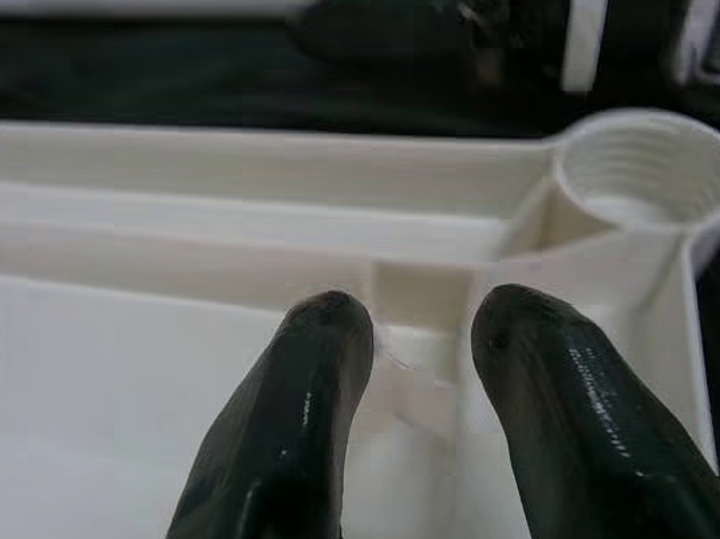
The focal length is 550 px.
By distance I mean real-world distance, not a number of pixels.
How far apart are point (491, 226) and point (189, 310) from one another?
3.69 inches

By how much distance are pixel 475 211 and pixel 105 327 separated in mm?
120

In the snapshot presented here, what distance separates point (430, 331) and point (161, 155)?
0.115 meters

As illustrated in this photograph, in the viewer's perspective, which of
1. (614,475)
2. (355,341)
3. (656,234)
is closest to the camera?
(614,475)

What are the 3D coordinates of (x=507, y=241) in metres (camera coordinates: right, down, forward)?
(0.041, -0.008, 0.151)

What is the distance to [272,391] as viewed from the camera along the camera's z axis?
0.220ft

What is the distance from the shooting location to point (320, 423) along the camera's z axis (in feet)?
0.208

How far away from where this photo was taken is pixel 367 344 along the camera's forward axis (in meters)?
0.092

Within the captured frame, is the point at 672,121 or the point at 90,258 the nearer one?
the point at 672,121

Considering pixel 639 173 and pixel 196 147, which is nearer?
pixel 639 173

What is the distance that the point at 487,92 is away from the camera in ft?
0.616

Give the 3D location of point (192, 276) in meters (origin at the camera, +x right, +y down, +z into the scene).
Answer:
(-0.052, 0.002, 0.171)

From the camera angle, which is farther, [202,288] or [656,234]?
[202,288]

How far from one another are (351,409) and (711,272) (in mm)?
119

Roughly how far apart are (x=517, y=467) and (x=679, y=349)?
0.068m

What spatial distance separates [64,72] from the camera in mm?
271

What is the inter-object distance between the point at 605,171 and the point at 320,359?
0.116 m

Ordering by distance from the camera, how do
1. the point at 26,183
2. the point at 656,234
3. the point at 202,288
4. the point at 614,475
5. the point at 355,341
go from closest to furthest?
1. the point at 614,475
2. the point at 355,341
3. the point at 656,234
4. the point at 202,288
5. the point at 26,183

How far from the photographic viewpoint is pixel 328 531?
6.3 cm

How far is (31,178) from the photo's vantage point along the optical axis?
0.211 meters

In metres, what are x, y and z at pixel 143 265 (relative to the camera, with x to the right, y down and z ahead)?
(-0.069, -0.001, 0.177)

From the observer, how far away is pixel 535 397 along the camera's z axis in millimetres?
71

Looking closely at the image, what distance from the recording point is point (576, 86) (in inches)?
7.10
